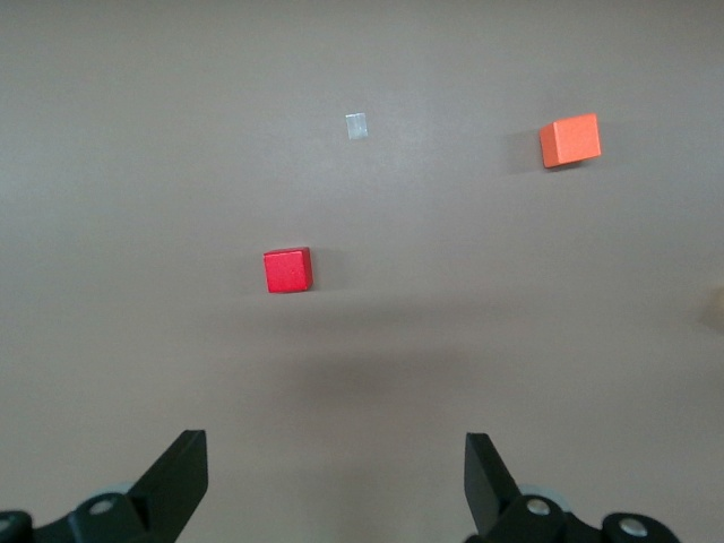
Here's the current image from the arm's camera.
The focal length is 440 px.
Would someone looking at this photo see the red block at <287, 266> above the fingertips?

Yes.

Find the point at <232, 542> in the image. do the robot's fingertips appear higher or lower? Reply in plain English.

The robot's fingertips are higher in the image.

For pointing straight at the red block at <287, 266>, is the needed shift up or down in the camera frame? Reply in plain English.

To line up on the red block at <287, 266>, the camera view shows the gripper should go up.

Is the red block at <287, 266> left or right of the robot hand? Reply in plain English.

Compared with the jaws, the red block at <287, 266> is off to the left.

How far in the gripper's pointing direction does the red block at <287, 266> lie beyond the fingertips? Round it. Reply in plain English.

Projected onto the approach axis, the distance from the fingertips to the red block at <287, 266> comes to 38 cm.

